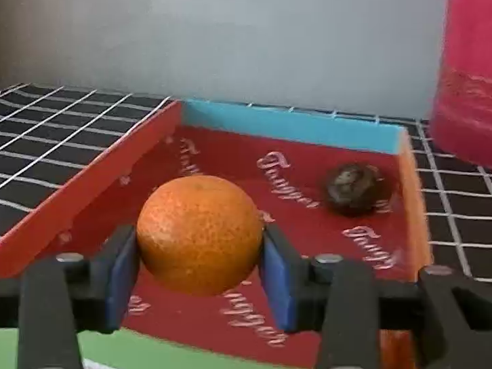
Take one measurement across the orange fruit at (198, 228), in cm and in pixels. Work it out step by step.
True size ≈ 3.1 cm
Edges: (188, 292), (208, 176)
Size in pixels = √((208 − 188)² + (292 − 176)²) = 118 px
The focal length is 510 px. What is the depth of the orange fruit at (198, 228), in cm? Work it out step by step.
Distance = focal length × true size ÷ size in pixels = 510 × 3.1 ÷ 118 = 13.4 cm
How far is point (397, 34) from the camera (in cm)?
53.1
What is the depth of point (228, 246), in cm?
12.2
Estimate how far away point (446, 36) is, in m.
0.44
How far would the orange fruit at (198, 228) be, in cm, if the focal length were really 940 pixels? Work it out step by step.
Distance = focal length × true size ÷ size in pixels = 940 × 3.1 ÷ 118 = 24.7 cm
